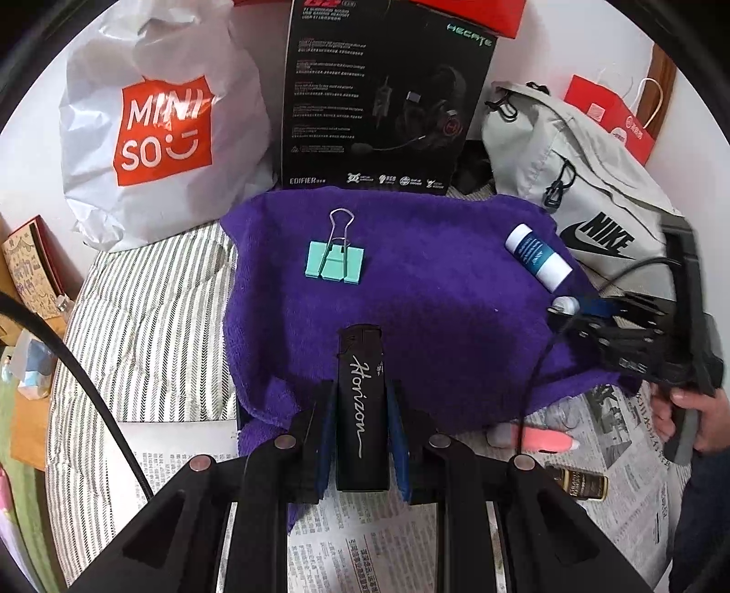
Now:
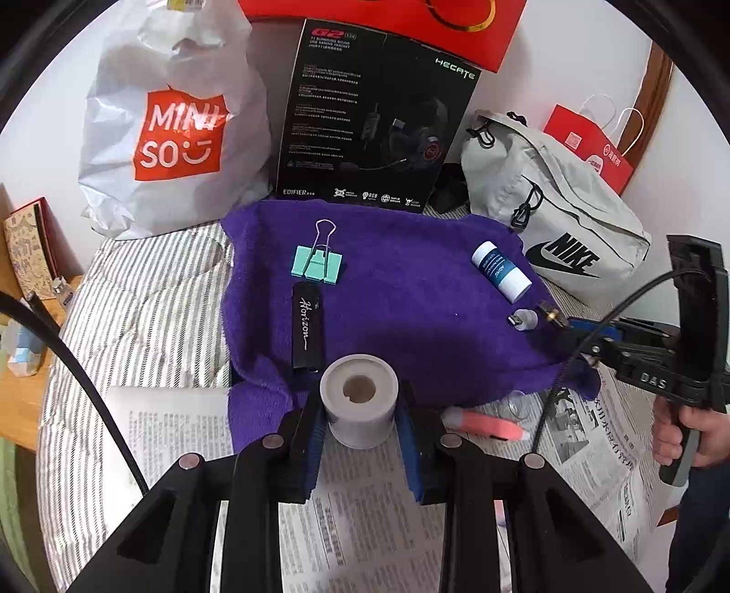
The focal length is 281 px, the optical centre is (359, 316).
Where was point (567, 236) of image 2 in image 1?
[602, 215]
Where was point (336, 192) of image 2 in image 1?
[350, 177]
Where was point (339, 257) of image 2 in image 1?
[360, 251]
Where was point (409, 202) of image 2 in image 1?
[430, 183]
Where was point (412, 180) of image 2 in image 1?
[433, 159]
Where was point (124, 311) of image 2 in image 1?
[120, 333]
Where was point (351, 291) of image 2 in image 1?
[376, 290]
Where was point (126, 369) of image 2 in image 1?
[126, 401]
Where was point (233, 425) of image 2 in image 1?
hidden
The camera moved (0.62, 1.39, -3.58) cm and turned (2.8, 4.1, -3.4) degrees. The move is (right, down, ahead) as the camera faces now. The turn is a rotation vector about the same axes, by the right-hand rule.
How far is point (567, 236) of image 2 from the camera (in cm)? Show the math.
In image 1: (602, 215)
Lens distortion: too large to triangulate
Depth by eye: about 30.2 cm
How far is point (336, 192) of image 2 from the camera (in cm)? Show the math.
In image 1: (350, 177)
Lens distortion: too large to triangulate
Depth by eye: about 33.2 cm
